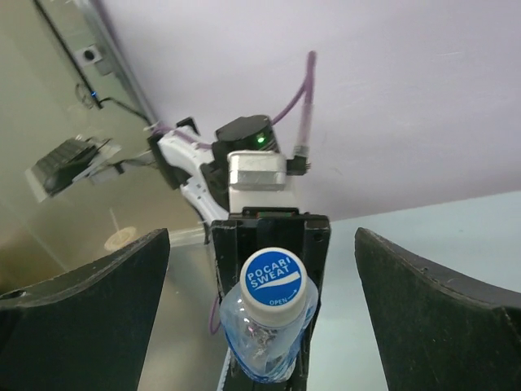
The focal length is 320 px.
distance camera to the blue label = 14.9 cm
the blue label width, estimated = 2.6 cm
